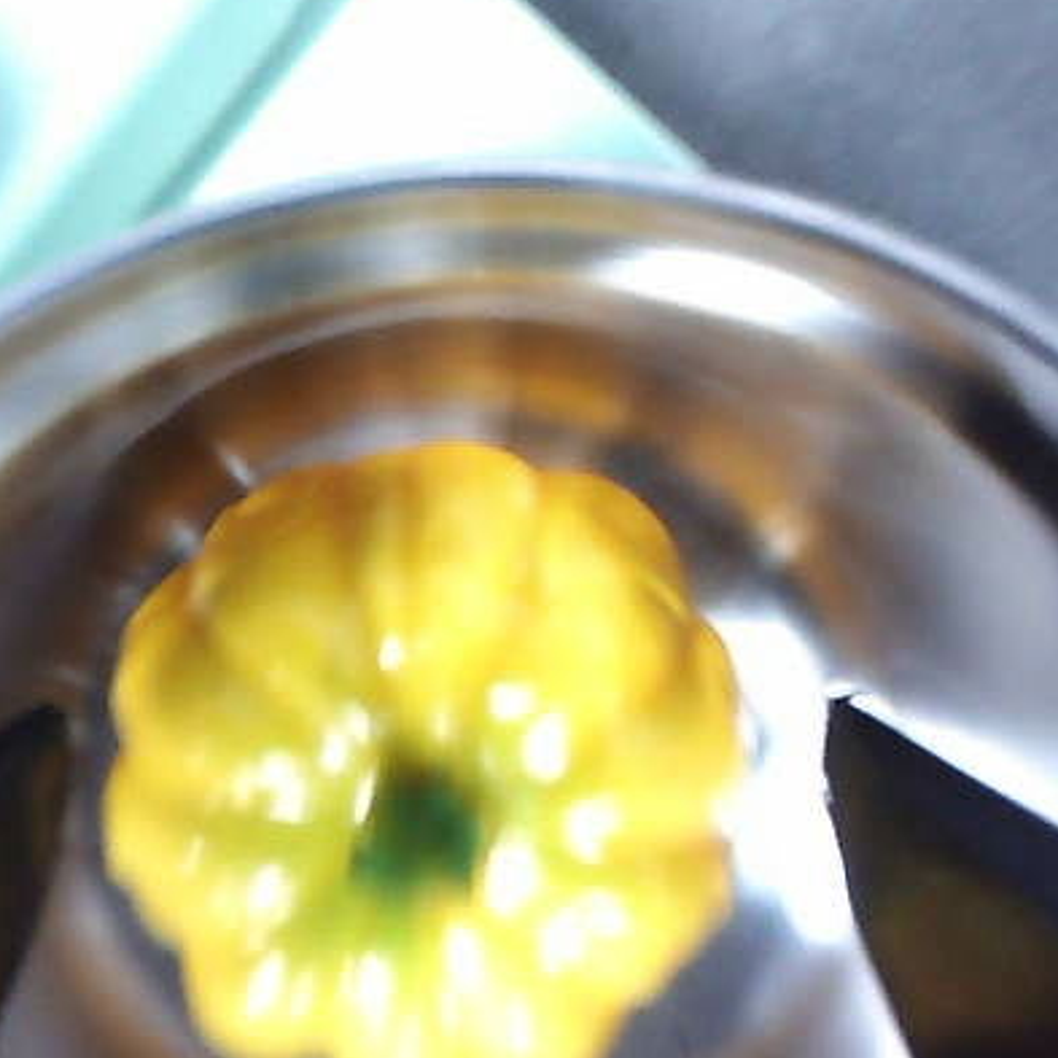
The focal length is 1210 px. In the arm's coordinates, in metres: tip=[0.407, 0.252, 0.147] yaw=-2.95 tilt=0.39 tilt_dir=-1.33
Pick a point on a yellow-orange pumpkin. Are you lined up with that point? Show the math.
Yellow-orange pumpkin: at (421, 752)
Going straight down, the gripper lands at: (451, 729)
Gap right in the image ≈ -0.004 m
Gap up in the image ≈ -0.002 m
Image right, in the arm's axes = (cos(yaw), sin(yaw)) = (cos(-2.95), sin(-2.95)) = (-0.982, -0.190)
Image up, in the arm's axes = (-sin(yaw), cos(yaw)) = (0.190, -0.982)
Move = gap right × image right + gap up × image up = -0.004 × (-0.982, -0.190) + (-0.002) × (0.190, -0.982) = (0.004, 0.003) m
Target = tip + move = (0.407, 0.252) + (0.004, 0.003) = (0.411, 0.255) m
Distance to move = √(0.004² + 0.003²) = 0.005 m
Lined up (within 0.02 m)? 0.005 < 0.02, so yes
